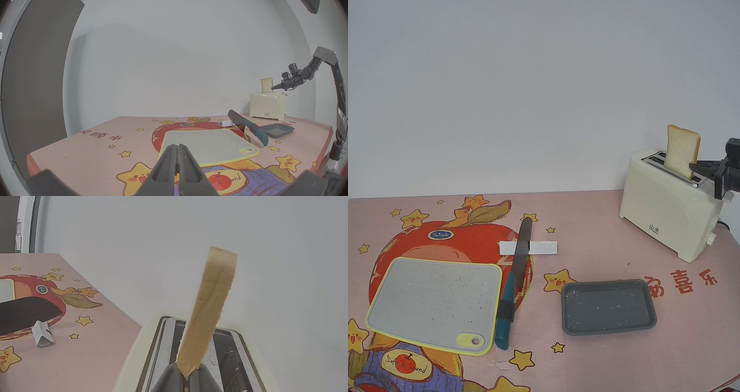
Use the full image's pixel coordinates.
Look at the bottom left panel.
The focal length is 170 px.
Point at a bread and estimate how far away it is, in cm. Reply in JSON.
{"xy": [208, 308], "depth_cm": 6.8}
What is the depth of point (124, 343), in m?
0.34
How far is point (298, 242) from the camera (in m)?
0.22
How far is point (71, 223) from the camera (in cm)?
66.8
